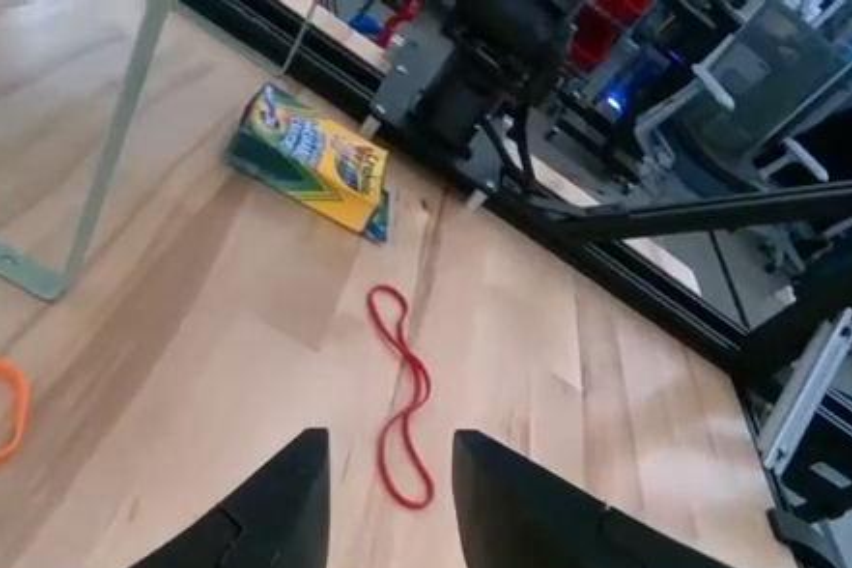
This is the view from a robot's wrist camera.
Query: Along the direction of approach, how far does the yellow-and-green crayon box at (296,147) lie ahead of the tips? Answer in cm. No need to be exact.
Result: About 32 cm
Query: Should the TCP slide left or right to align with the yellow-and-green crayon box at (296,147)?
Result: Left
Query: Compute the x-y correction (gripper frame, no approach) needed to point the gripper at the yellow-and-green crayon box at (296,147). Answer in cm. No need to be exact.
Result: 4 cm to the left, then 4 cm up
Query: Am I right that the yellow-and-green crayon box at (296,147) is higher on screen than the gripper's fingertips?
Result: Yes
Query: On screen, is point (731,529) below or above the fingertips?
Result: Below
